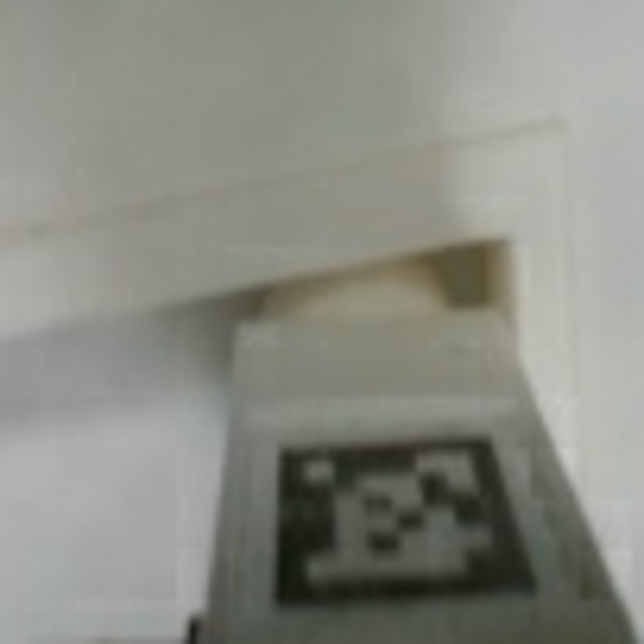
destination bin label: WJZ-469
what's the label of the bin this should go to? it should go to the bin labelled WJZ-469.
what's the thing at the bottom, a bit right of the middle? a pale block with a black-and-white square marker
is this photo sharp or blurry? it's quite blurry, with soft edges and little fine detail.
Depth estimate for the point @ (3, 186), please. approximately 11.3 cm
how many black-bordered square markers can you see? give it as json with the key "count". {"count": 1}
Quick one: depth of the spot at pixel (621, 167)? approximately 11.4 cm
